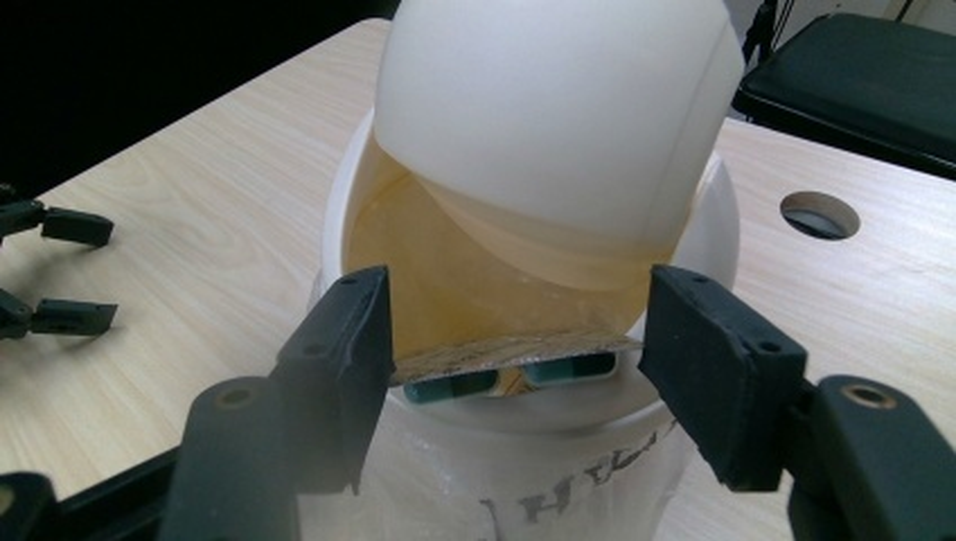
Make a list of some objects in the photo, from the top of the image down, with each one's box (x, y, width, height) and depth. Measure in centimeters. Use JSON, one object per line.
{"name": "black chair", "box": [733, 2, 223, 178], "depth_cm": 82.5}
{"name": "white plastic bucket", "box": [302, 110, 438, 431], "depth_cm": 13.6}

